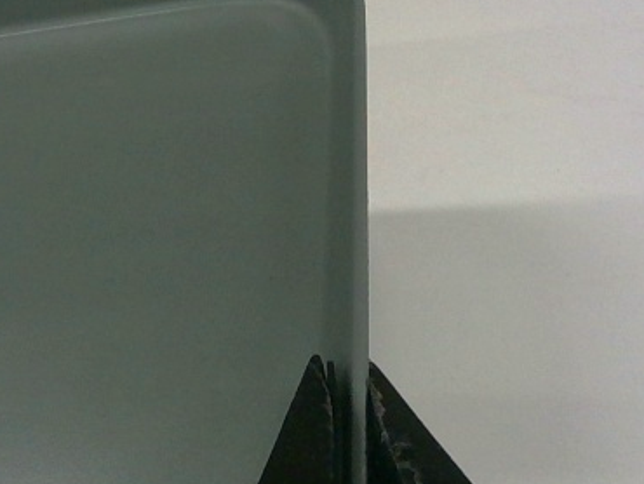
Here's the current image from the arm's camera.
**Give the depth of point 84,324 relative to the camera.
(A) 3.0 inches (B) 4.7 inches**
B

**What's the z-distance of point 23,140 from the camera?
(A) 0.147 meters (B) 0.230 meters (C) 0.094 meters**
A

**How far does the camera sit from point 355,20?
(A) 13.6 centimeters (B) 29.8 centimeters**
A

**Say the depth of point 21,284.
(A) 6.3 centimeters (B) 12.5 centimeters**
B

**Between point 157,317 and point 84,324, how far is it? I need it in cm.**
1.3 centimeters.

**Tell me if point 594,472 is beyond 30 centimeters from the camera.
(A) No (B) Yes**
A

